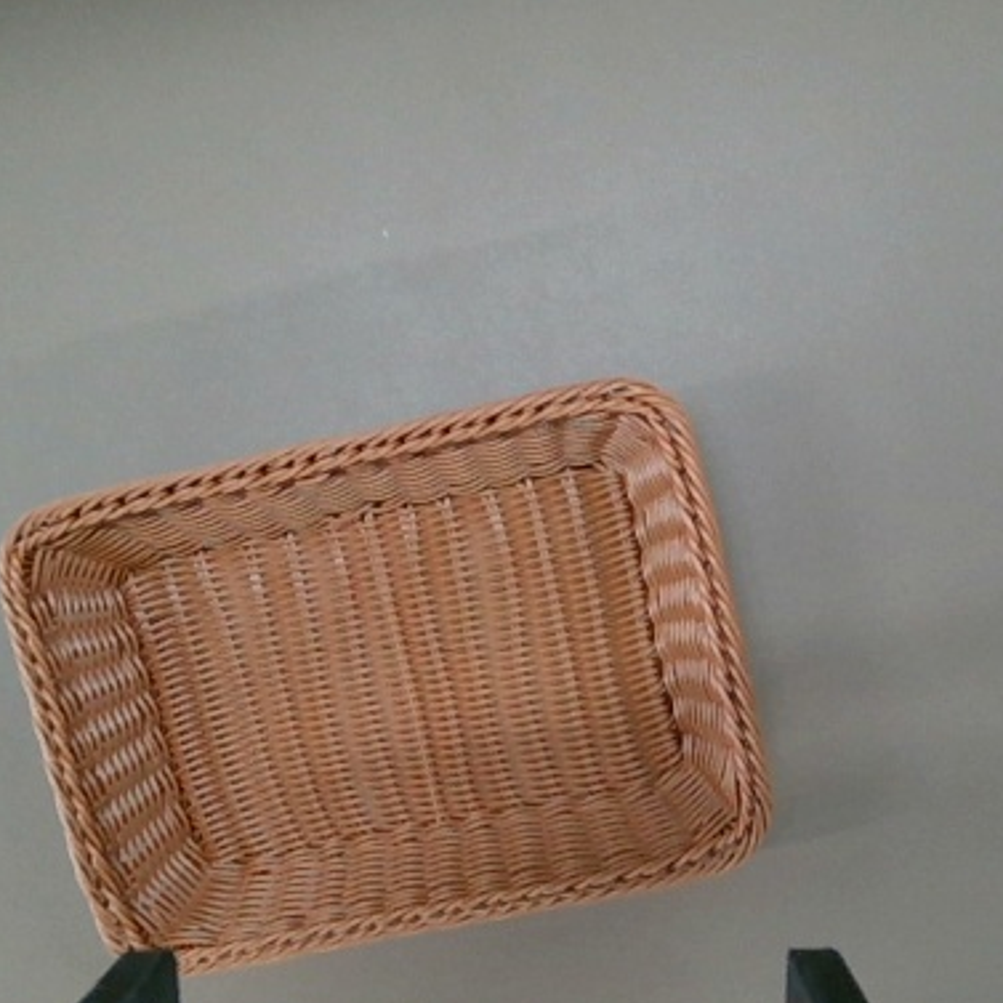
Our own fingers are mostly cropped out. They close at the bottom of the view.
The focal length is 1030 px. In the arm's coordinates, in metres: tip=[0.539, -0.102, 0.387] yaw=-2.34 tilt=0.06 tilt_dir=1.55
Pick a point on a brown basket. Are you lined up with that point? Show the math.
Brown basket: at (397, 679)
Going straight down, the gripper lands at: (565, 607)
Error right in the picture ≈ -0.090 m
Error up in the picture ≈ -0.037 m
Picture right, in the arm's axes = (cos(yaw), sin(yaw)) = (cos(-2.34), sin(-2.34)) = (-0.696, -0.718)
Picture up, in the arm's axes = (-sin(yaw), cos(yaw)) = (0.718, -0.696)
Move = error right · picture right + error up · picture up = -0.090 · (-0.696, -0.718) + (-0.037) · (0.718, -0.696) = (0.036, 0.090) m
Goal = tip + move = (0.539, -0.102) + (0.036, 0.090) = (0.575, -0.012) m
Distance to move = √(0.036² + 0.090²) = 0.097 m
Lined up (within 0.02 m)? 0.097 ≥ 0.02, so no
